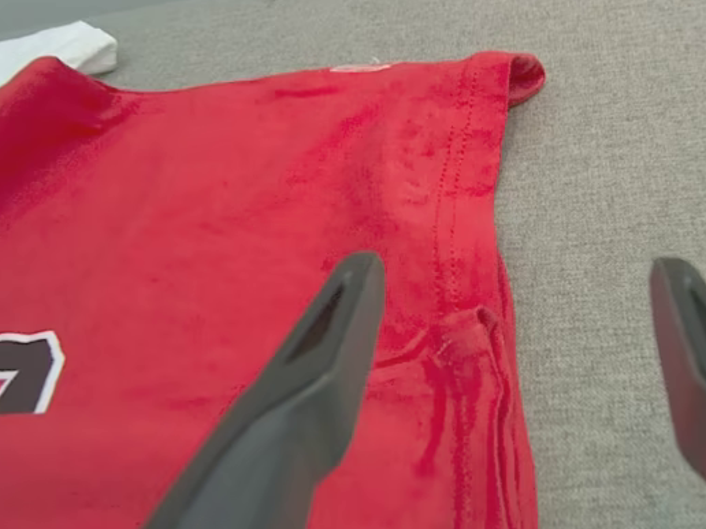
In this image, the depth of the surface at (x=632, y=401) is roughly 16.8 centimeters.
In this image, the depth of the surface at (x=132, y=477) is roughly 20.3 centimeters.
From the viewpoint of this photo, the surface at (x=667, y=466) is 15.6 centimeters away.
